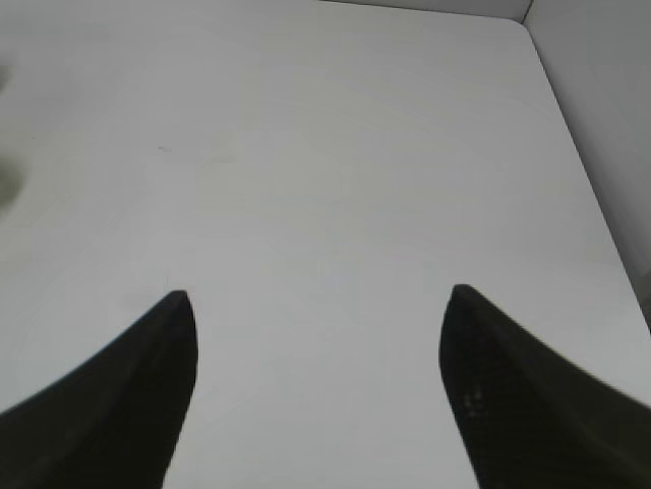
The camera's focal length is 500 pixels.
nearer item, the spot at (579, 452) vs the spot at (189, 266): spot at (579, 452)
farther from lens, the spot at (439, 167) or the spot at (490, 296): spot at (439, 167)
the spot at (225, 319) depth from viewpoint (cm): 35.6
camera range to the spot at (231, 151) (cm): 45.0
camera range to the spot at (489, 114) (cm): 50.0
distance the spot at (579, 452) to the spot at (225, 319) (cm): 31.1
